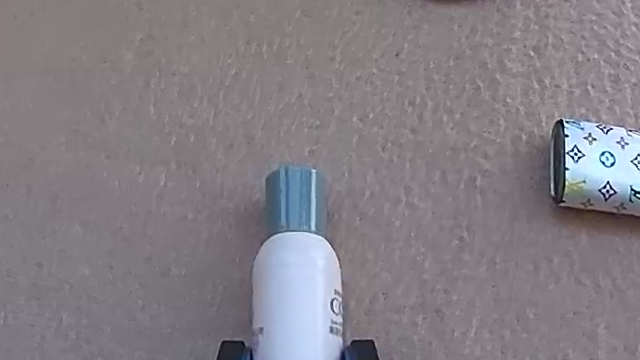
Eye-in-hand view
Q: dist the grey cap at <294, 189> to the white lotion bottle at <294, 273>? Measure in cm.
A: 2.1 cm.
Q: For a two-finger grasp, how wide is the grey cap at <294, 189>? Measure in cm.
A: 1.4 cm.
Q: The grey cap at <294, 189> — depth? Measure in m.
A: 0.132 m.
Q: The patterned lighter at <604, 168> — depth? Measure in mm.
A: 124 mm.
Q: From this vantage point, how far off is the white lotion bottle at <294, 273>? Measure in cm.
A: 12.2 cm.
